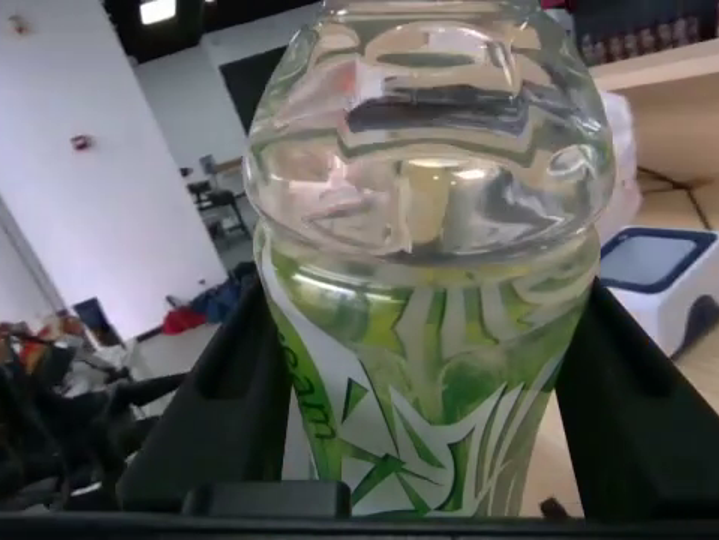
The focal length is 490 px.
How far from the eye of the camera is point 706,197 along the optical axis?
611 millimetres

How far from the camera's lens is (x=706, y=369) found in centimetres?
35.8

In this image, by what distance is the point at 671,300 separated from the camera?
361 mm

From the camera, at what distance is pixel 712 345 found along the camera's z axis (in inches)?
14.86

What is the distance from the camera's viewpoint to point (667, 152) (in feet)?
2.465

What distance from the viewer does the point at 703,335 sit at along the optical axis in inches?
15.44

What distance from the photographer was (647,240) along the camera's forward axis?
42.8 cm

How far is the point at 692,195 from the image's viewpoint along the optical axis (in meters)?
0.630

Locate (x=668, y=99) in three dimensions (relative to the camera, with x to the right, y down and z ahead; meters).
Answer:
(0.462, -0.254, 0.711)

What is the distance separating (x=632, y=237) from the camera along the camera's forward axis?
444mm
